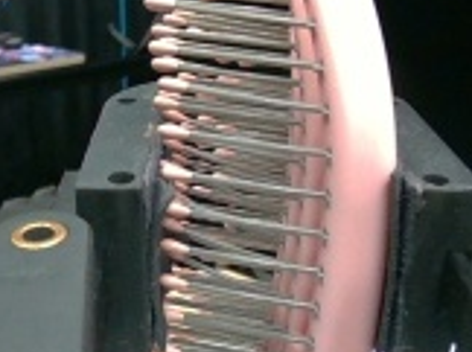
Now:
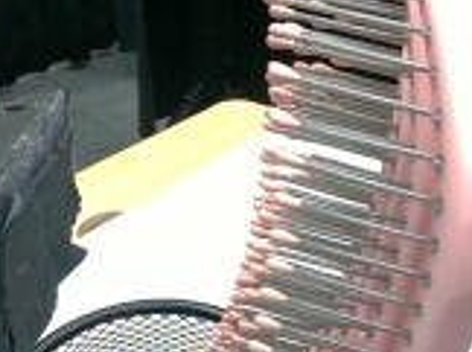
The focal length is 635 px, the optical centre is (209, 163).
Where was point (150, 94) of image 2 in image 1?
hidden
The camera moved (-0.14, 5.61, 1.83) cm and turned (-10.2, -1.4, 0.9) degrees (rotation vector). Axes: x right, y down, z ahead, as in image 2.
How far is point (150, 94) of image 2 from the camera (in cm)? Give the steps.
Match in image 1: hidden, so can't triangulate
Depth by eye ≈ 153.5 cm
